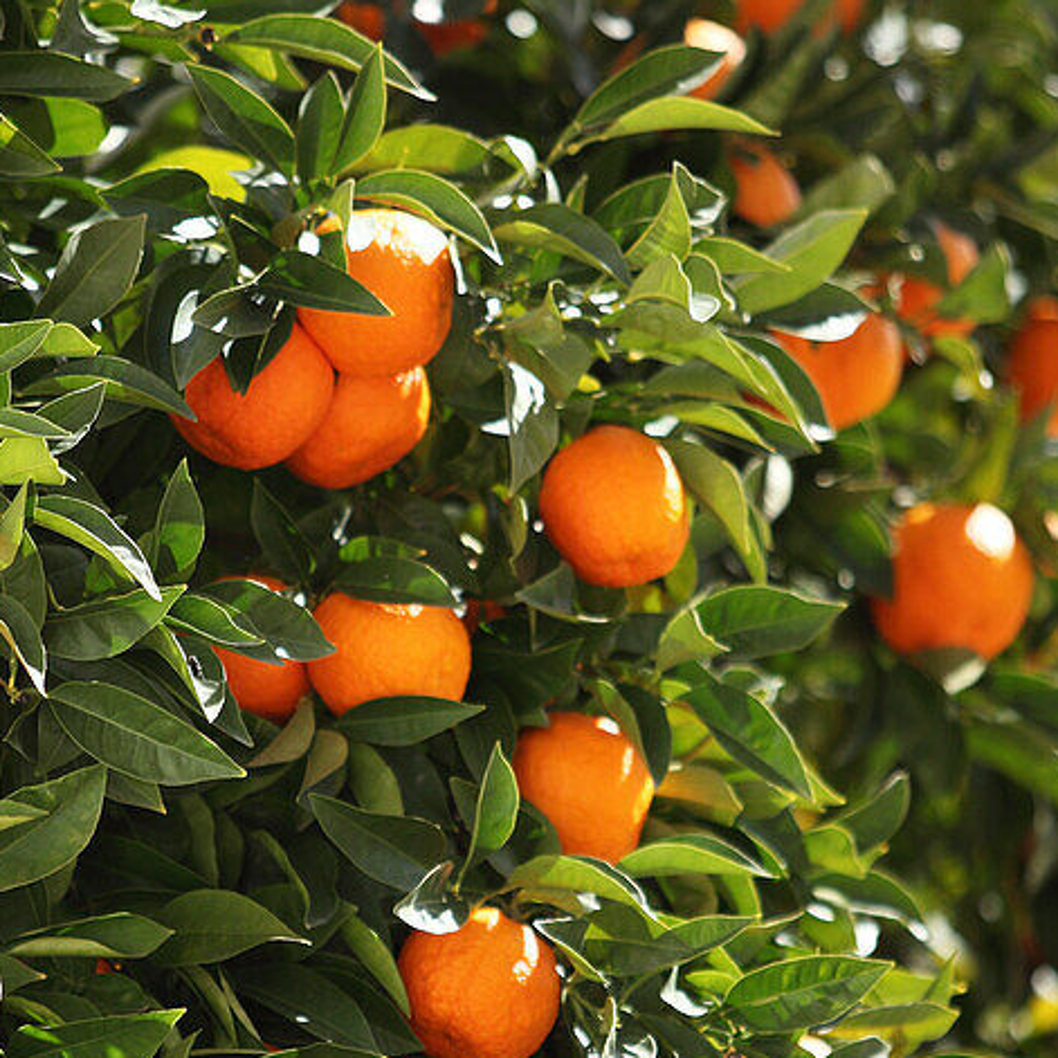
**Is the cluster of oranges @ 340,367 in front of the point at 1038,704, as seen from the camera? True or false?**
True

**So how far away from us is the green leaf @ 135,735 in this picture? Tell me briefly.**
The camera is 101cm from the green leaf @ 135,735.

**please estimate depth for the point at 342,313
Tell me briefly.**
About 107cm.

